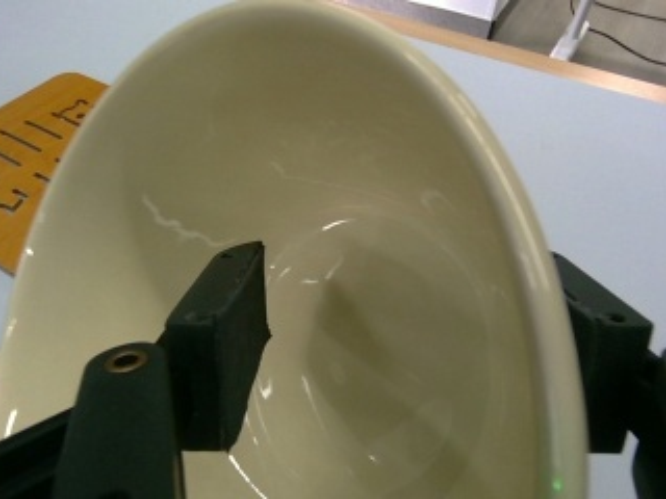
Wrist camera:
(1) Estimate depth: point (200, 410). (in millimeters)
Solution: 72 millimeters
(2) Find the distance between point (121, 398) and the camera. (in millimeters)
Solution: 61 millimeters
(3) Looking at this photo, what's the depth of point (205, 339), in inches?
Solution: 2.8 inches
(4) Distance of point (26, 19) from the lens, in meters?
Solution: 0.400 meters
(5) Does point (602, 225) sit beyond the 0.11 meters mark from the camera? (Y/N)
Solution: Y
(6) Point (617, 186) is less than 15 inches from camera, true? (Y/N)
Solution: Y
